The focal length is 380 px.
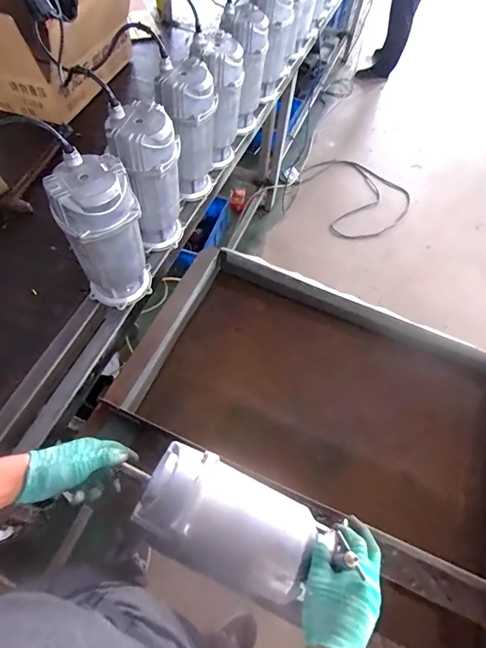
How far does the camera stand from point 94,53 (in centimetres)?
106.3

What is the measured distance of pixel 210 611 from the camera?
119.5 centimetres

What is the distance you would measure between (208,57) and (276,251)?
130.1cm

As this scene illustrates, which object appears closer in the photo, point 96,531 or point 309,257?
point 96,531

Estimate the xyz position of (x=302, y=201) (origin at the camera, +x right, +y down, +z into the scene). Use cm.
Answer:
(33.9, -70.7, 213.8)

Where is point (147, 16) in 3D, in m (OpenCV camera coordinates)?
(-0.371, -1.197, 1.399)

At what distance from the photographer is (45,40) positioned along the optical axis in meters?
0.867

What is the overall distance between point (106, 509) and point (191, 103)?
116.0 centimetres

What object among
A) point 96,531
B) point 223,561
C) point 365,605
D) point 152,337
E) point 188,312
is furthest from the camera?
point 96,531

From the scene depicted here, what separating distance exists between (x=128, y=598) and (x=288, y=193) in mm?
2019

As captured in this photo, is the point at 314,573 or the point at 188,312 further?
the point at 188,312

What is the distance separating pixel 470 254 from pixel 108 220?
218.1 cm

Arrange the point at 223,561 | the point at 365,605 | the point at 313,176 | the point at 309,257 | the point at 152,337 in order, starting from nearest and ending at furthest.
1. the point at 365,605
2. the point at 223,561
3. the point at 152,337
4. the point at 309,257
5. the point at 313,176

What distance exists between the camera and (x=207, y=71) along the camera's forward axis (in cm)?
75.8

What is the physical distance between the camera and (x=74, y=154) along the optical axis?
581 millimetres

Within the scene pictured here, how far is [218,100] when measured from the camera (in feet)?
2.710

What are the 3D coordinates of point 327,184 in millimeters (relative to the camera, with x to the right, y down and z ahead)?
(506, -845, 2235)

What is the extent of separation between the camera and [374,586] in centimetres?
49.1

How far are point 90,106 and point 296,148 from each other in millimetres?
1394

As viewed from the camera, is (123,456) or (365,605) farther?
(123,456)

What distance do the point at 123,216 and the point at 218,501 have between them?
0.458m

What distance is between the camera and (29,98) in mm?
1065

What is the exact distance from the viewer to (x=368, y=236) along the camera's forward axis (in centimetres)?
207.2
